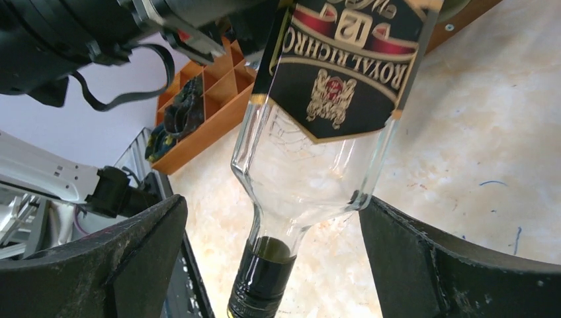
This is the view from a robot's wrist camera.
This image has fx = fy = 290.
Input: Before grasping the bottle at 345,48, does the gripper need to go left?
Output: No.
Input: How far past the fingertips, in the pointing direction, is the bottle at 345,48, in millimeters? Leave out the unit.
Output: 25
